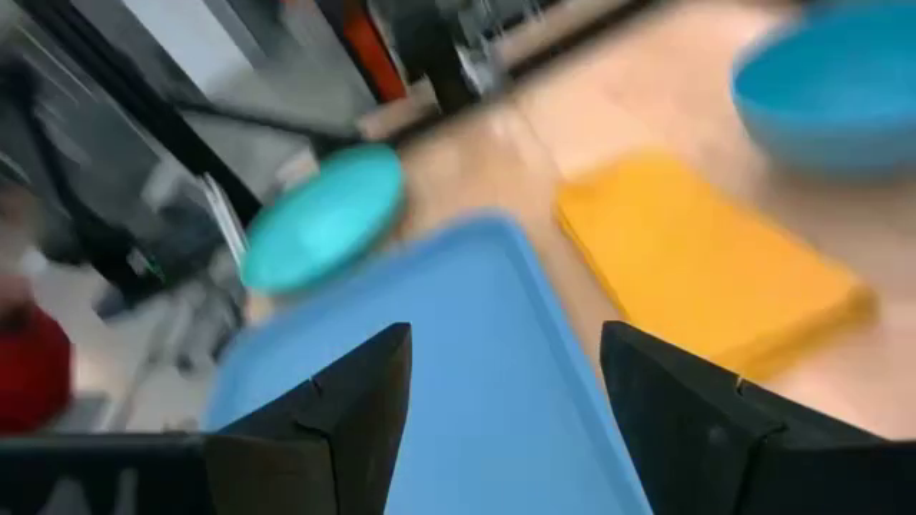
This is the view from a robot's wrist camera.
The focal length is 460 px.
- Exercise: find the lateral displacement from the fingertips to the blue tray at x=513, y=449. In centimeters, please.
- 2.4 centimetres right.
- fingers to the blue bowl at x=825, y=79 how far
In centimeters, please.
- About 40.2 centimetres.
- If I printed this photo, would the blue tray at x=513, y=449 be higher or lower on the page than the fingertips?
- Lower.
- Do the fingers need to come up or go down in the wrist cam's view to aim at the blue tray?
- Down.
